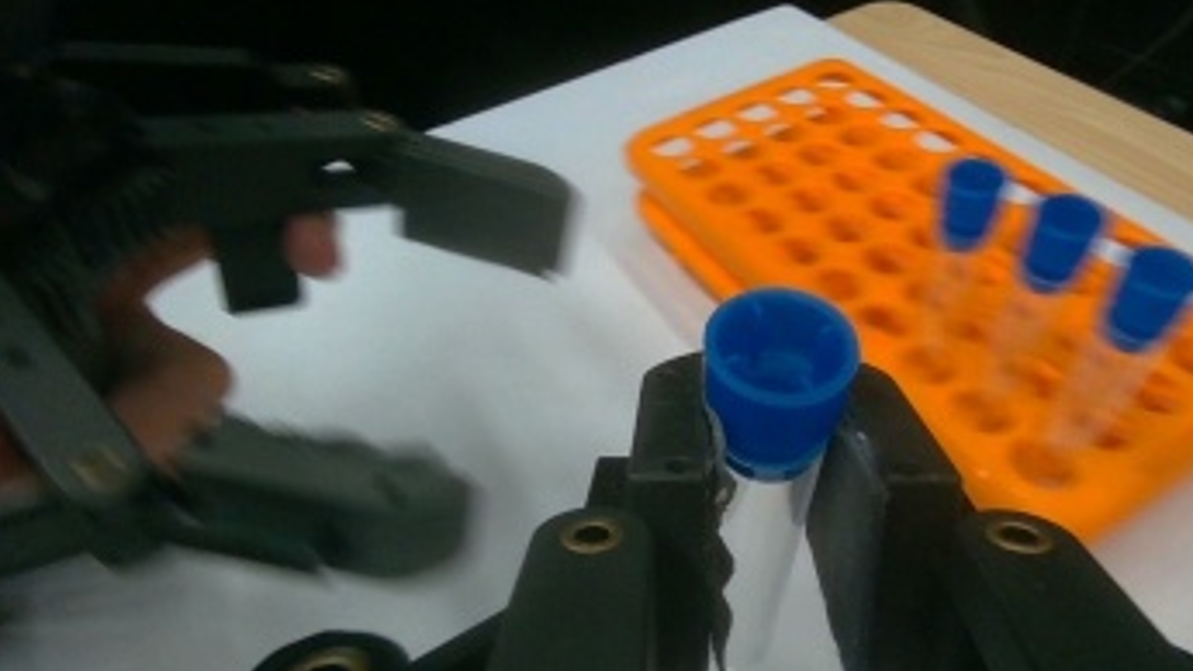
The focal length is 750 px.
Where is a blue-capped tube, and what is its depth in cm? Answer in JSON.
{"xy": [1160, 285], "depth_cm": 14.8}
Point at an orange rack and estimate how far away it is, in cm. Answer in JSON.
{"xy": [793, 171], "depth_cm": 30.6}
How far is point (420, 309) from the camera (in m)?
0.339
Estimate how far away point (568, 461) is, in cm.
27.7
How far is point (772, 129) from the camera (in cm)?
33.0
